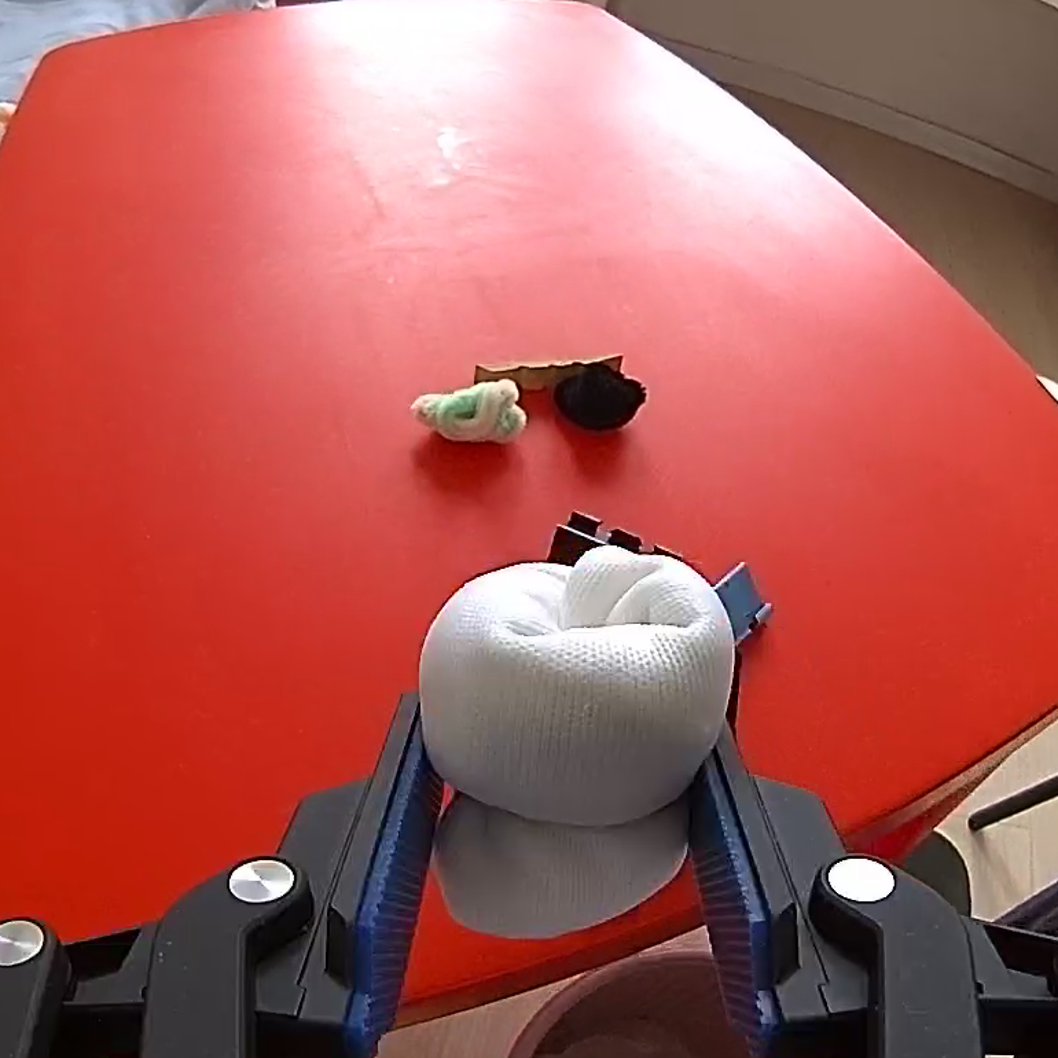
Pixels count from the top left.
Is the rolled white sock nearer to the camera than the red table, or the other way round?
Answer: The rolled white sock.
The rolled white sock @ x=570, y=684 and the red table @ x=278, y=272: distance (cm)? No need to be exact. Say it as you would aloud.
Answer: Thirty-three centimetres.
Does the rolled white sock measure less than 7 centimetres from side to side?
Answer: Yep.
